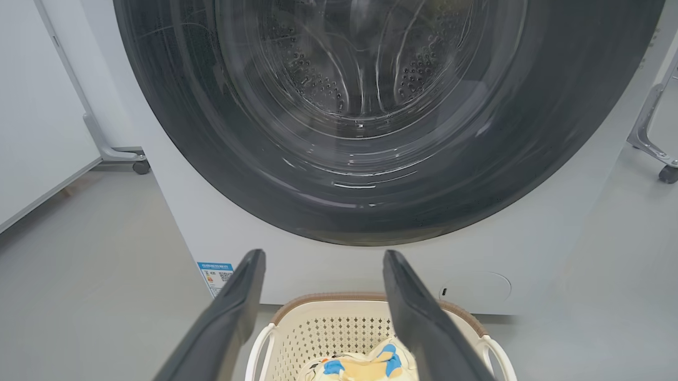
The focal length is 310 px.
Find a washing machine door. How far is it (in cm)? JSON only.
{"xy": [362, 121], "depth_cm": 38.1}
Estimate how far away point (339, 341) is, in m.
0.474
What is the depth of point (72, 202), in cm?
103.5
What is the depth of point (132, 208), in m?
0.958
